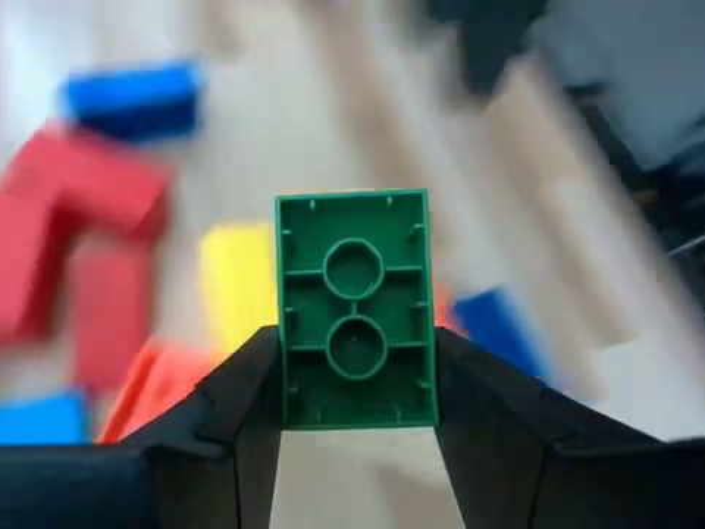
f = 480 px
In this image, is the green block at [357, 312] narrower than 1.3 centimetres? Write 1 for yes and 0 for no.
0
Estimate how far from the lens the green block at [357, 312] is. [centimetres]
approximately 9.5 centimetres
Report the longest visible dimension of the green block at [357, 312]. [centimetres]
approximately 4.7 centimetres
